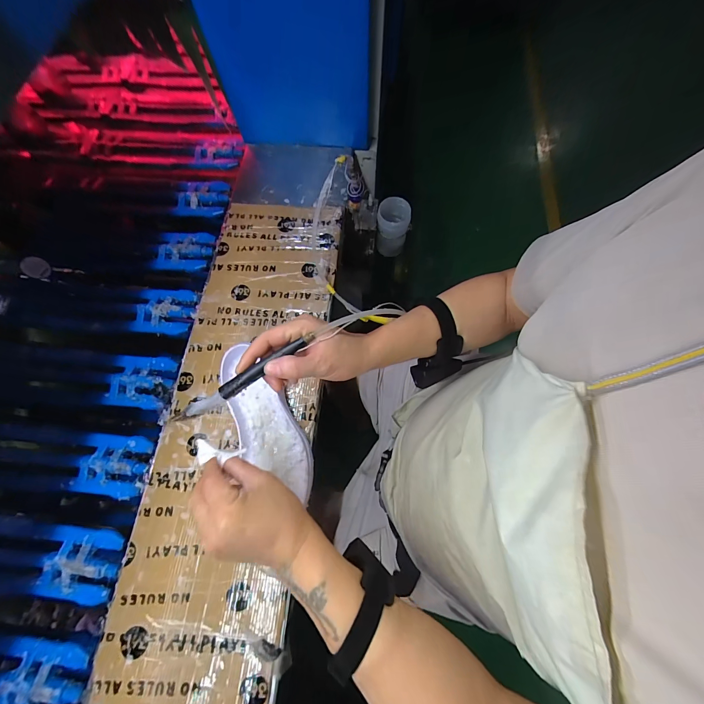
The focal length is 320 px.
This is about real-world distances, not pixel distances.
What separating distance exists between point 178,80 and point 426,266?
1.063 meters

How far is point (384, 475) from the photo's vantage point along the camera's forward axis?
0.471 m

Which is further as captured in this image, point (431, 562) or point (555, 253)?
point (431, 562)

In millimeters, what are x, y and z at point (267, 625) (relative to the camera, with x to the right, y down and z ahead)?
(-109, 354, 413)

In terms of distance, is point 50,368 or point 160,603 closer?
point 160,603

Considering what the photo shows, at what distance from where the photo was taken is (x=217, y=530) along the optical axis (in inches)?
11.23

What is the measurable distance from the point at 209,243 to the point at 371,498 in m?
0.623

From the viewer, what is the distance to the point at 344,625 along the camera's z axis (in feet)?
0.920

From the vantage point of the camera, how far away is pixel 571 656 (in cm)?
17.6

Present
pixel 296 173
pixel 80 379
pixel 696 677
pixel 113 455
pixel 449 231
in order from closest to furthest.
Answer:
pixel 696 677, pixel 113 455, pixel 80 379, pixel 296 173, pixel 449 231

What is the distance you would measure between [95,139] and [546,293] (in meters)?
1.112

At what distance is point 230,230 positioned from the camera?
64.3 cm

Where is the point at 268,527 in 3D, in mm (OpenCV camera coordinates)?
(-77, 163, 296)

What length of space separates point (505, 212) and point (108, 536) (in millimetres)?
1770

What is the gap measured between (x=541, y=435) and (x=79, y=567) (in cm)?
64.7

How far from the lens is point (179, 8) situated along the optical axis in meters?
0.577

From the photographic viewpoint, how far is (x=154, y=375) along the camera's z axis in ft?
1.877

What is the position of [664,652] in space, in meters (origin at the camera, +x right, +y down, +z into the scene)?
(0.144, 0.139, 0.147)

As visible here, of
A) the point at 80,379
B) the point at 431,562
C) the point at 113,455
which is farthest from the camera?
the point at 80,379

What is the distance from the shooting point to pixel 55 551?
490 millimetres

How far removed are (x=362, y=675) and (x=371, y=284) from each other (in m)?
1.147

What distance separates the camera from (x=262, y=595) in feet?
1.392

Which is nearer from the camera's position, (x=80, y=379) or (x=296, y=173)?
(x=80, y=379)
